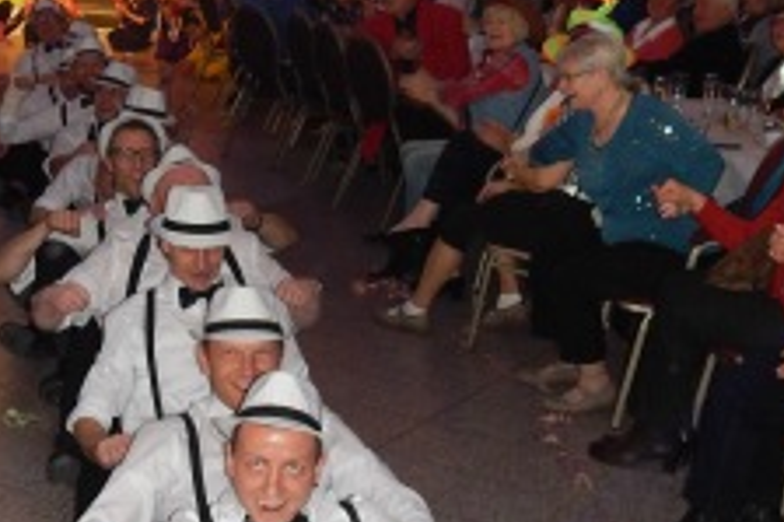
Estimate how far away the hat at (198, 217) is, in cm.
390.0
